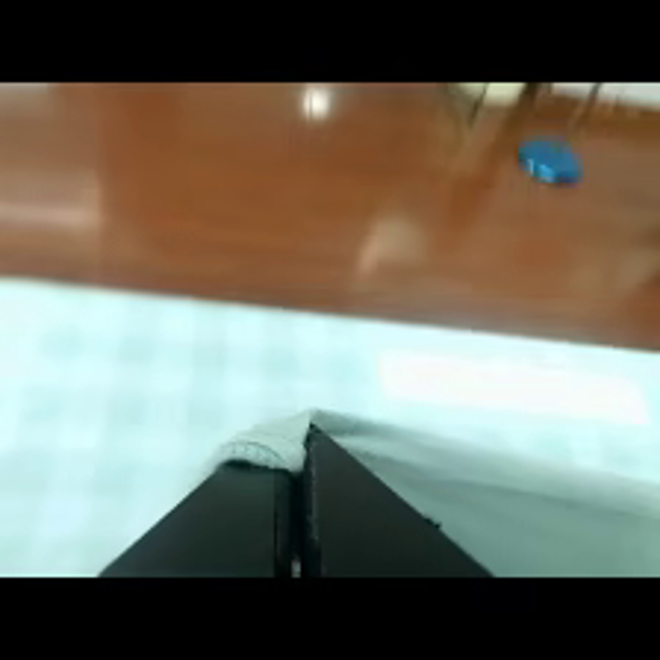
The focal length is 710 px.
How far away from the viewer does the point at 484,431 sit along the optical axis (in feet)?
2.50
